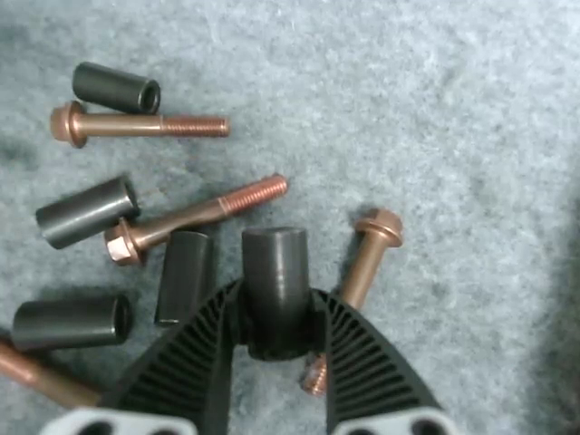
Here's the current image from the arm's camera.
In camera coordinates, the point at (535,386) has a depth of 14.8cm.
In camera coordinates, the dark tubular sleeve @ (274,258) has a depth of 11.6cm.
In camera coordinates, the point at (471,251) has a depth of 16.8cm.
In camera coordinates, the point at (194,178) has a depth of 17.6cm.
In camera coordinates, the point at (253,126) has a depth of 18.8cm.
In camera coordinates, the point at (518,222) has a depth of 17.5cm.
